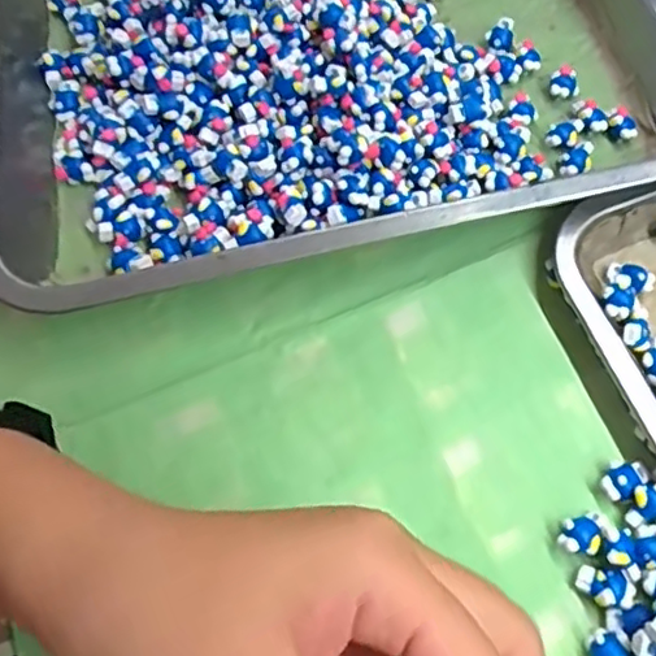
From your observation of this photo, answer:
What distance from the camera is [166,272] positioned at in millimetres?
311

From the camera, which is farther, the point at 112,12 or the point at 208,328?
the point at 112,12

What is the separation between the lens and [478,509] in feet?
1.023

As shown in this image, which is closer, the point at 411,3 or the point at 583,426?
the point at 583,426

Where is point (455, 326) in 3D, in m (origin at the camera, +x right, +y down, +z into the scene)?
(0.061, -0.001, 0.341)

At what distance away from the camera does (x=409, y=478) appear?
0.318 m

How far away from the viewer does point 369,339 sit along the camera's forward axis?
1.115 ft

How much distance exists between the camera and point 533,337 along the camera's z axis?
0.338 metres

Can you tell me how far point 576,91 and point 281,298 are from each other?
0.634 ft

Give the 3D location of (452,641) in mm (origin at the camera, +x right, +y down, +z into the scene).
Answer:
(29, 71, 174)

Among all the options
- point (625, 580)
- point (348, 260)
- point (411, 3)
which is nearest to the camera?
point (625, 580)

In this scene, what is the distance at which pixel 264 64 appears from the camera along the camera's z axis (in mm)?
372

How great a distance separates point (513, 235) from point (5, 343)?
24.5 centimetres

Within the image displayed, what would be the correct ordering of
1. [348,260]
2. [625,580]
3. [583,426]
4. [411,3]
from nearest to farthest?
[625,580], [583,426], [348,260], [411,3]

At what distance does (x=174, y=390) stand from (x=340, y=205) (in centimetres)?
11.1

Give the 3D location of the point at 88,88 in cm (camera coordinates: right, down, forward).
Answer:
(-12.7, -12.9, 39.2)

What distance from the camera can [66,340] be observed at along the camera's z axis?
14.00 inches

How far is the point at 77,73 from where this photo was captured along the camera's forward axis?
0.399m

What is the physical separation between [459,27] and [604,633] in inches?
12.59

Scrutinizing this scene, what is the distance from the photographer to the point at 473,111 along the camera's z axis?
35.0cm

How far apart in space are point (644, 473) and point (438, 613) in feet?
0.555

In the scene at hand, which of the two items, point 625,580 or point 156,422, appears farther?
point 156,422

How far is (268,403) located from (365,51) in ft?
0.609
